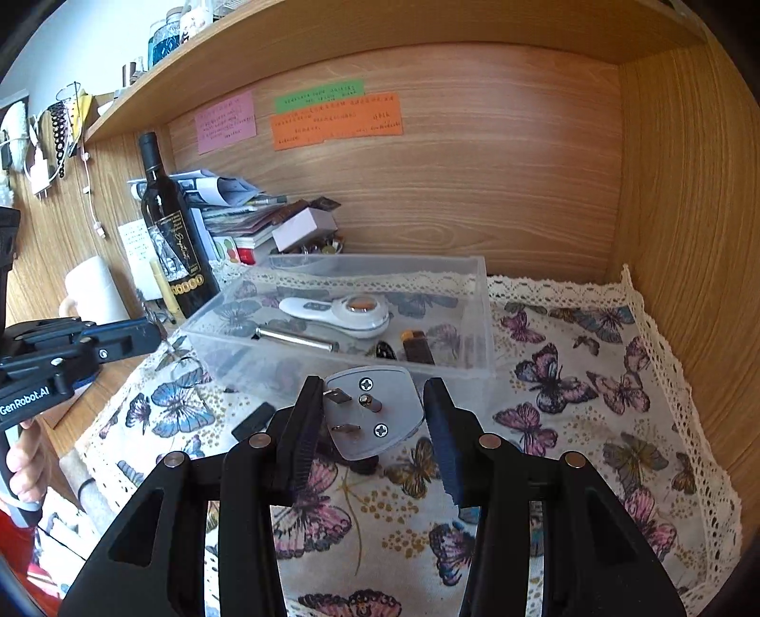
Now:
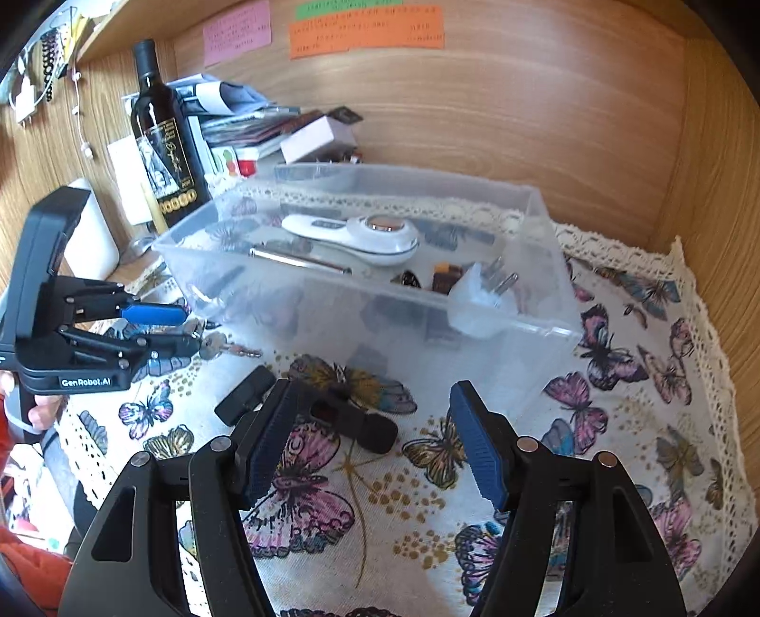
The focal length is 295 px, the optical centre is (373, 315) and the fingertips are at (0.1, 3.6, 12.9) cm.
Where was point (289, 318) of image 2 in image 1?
[291, 384]
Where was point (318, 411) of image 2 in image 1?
[320, 448]
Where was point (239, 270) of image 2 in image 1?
[248, 349]
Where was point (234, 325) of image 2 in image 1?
[248, 390]
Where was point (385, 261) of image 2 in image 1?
[365, 335]
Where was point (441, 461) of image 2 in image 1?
[413, 478]
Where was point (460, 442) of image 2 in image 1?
[427, 462]
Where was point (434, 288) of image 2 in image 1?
[405, 352]
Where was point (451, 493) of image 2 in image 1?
[423, 501]
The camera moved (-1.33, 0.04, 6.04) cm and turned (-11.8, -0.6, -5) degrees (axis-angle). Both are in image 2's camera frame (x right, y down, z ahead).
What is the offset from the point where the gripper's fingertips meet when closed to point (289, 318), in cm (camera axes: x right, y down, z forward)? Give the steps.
Match in image 1: (291, 384)
Lens distortion: small
Without the rotation = (291, 384) rotated by (11.8, 0.6, 5) degrees = (293, 315)
Disparity in x = 293 - 289 = 4 px, too small to triangulate
Estimated depth ≈ 15.9 cm
Right of the camera = (x - centre x) * depth / focal length = (289 - 373) * 15.9 / 295 = -4.5 cm
Down from the camera = (y - centre y) * depth / focal length = (318 - 315) * 15.9 / 295 = 0.2 cm
From the fingertips = (right, down, depth) - fingertips = (-4.5, 0.2, 15.9) - (0.1, 3.6, 12.9) = (-4.6, -3.4, 3.0) cm
Is that point where the fingertips would close? no
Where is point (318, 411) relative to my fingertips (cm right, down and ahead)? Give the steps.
Match in image 1: (320, 448)
Lens distortion: too large to triangulate
Estimated depth ≈ 14.2 cm
Right of the camera ≈ -2.8 cm
Down from the camera ≈ 4.9 cm
From the fingertips = (right, down, depth) - fingertips = (-2.8, 4.9, 14.2) - (0.1, 3.6, 12.9) = (-2.9, 1.3, 1.3) cm
Is that point where the fingertips would close? maybe
